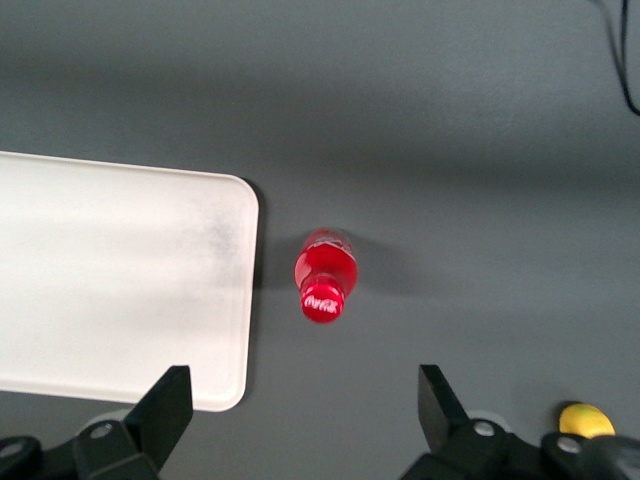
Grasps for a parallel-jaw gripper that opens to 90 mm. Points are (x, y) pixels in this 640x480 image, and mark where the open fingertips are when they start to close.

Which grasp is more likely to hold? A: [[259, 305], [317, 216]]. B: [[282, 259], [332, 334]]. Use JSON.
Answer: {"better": "B", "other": "misses"}

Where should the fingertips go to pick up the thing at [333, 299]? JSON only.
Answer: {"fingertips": [[287, 282], [356, 281]]}

